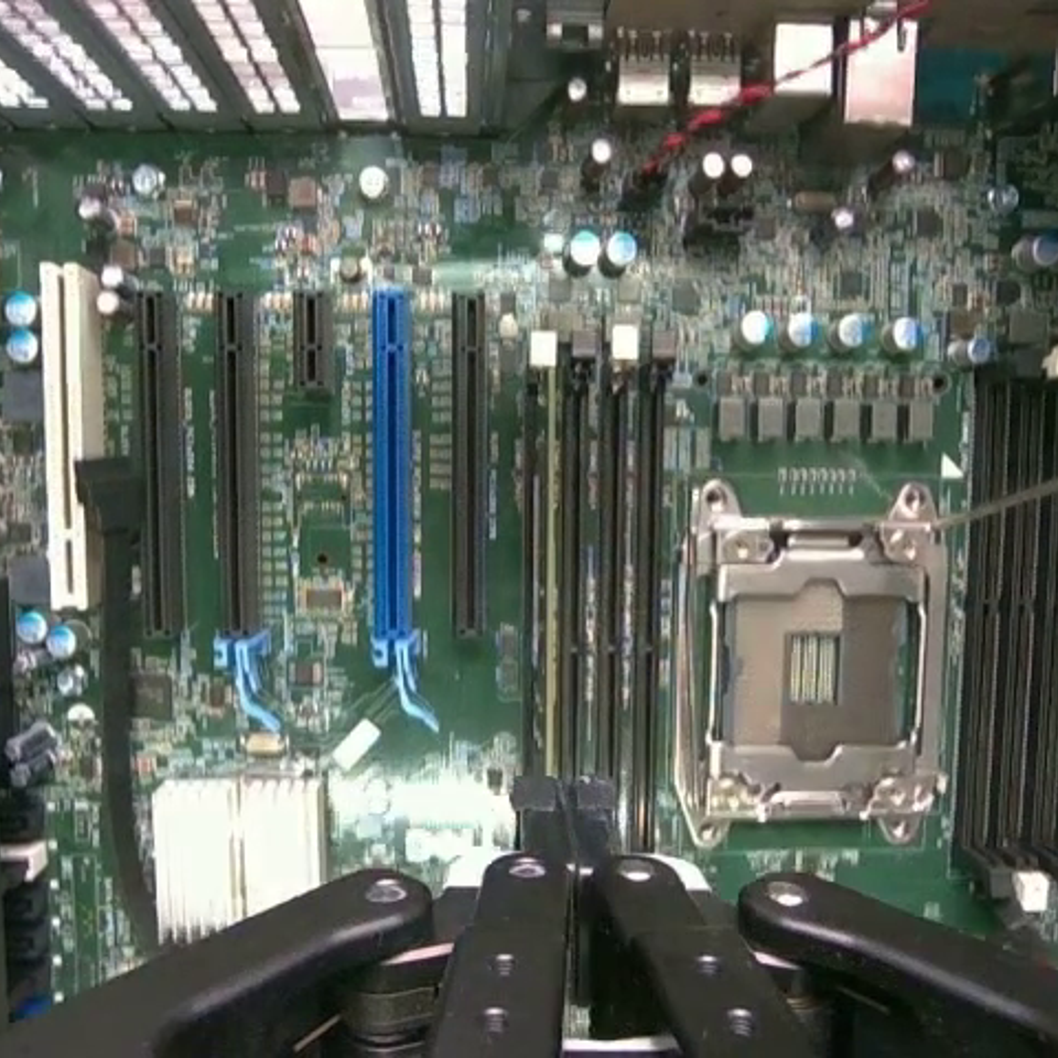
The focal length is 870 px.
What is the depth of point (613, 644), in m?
0.239
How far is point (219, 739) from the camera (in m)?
0.239
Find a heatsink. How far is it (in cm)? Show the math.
Location: (241, 838)
Edges: (156, 860), (325, 853)
Span in pixels = sqrt((325 - 156)^2 + (860 - 853)^2) = 169 px
True span: about 4.5 cm
Distance = focal length * true span / span in pixels = 870 * 4.5 / 169 = 23.2 cm
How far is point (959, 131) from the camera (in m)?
0.235
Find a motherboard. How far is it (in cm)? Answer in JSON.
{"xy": [545, 450], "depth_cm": 23.5}
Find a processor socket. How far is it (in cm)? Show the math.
Location: (810, 618)
Edges: (808, 817), (811, 520)
Span in pixels = sqrt((811 - 808)^2 + (817 - 520)^2) = 297 px
True span: about 8.3 cm
Distance = focal length * true span / span in pixels = 870 * 8.3 / 297 = 24.3 cm
